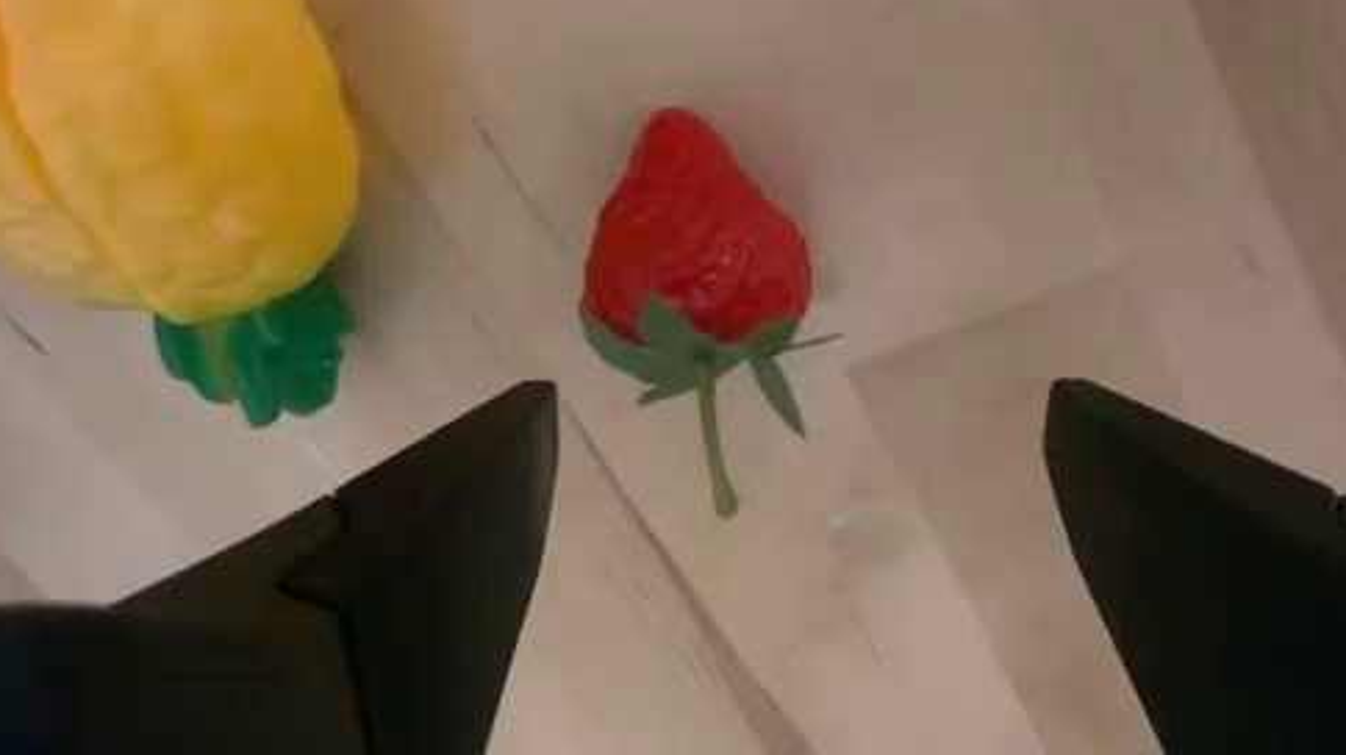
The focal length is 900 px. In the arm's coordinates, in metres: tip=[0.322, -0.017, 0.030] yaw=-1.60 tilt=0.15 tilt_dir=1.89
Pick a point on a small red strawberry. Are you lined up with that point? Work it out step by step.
Small red strawberry: pixel (697, 267)
Going straight down, the gripper lands at: (832, 284)
Offset right in the image ≈ -0.016 m
Offset up in the image ≈ 0.015 m
Image right, in the arm's axes = (cos(yaw), sin(yaw)) = (cos(-1.60), sin(-1.60)) = (-0.029, -1.000)
Image up, in the arm's axes = (-sin(yaw), cos(yaw)) = (1.000, -0.029)
Move = offset right · image right + offset up · image up = -0.016 · (-0.029, -1.000) + 0.015 · (1.000, -0.029) = (0.015, 0.016) m
Target = tip + move = (0.322, -0.017) + (0.015, 0.016) = (0.337, -0.001) m
Length of the move = √(0.015² + 0.016²) = 0.022 m
Lined up (within 0.02 m)? 0.022 ≥ 0.02, so no
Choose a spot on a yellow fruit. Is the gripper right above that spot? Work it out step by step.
Yellow fruit: pixel (92, 73)
Going straight down, the gripper lands at: (832, 284)
Offset right in the image ≈ -0.081 m
Offset up in the image ≈ 0.041 m
Image right, in the arm's axes = (cos(yaw), sin(yaw)) = (cos(-1.60), sin(-1.60)) = (-0.029, -1.000)
Image up, in the arm's axes = (-sin(yaw), cos(yaw)) = (1.000, -0.029)
Move = offset right · image right + offset up · image up = -0.081 · (-0.029, -1.000) + 0.041 · (1.000, -0.029) = (0.043, 0.080) m
Target = tip + move = (0.322, -0.017) + (0.043, 0.080) = (0.365, 0.063) m
Length of the move = √(0.043² + 0.080²) = 0.091 m
Lined up (within 0.02 m)? 0.091 ≥ 0.02, so no
